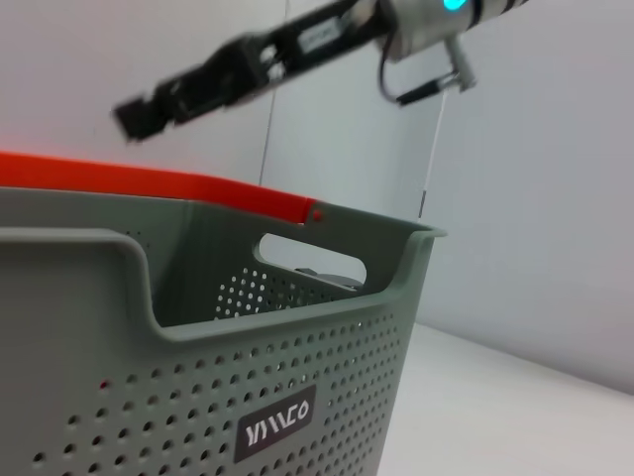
- For this photo, is point <49, 164> or the bin seen at <197, 396> closer to the camera?
- The bin seen at <197, 396>
- Let me know the depth of point <531, 395>. Measure in millimeters.
- 717 millimeters
- Quick check: how far is the bin seen at <197, 396> from point <155, 293>, in millimeters?
- 306 millimeters
- What is the distance between point <529, 206> and point <531, 395>, measured point to point, in millimeters?
- 278 millimeters
- From point <548, 78>, how far is point <49, 164>, in millimeters?
- 676 millimeters
